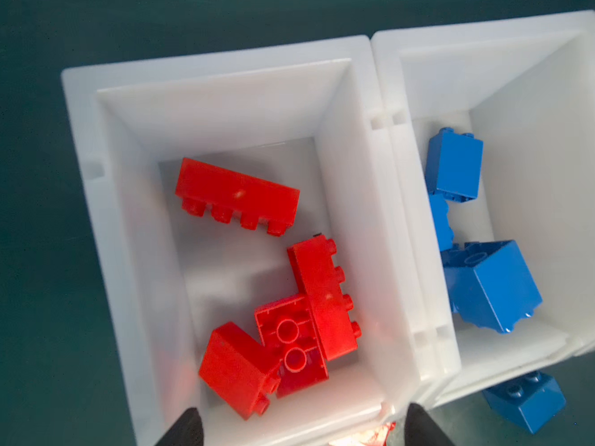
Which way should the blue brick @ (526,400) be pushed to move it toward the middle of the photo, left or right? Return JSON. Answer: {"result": "left"}
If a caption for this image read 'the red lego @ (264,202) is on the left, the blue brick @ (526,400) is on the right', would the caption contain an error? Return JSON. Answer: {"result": "no"}
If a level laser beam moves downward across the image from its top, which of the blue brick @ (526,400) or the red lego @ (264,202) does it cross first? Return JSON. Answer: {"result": "the red lego"}
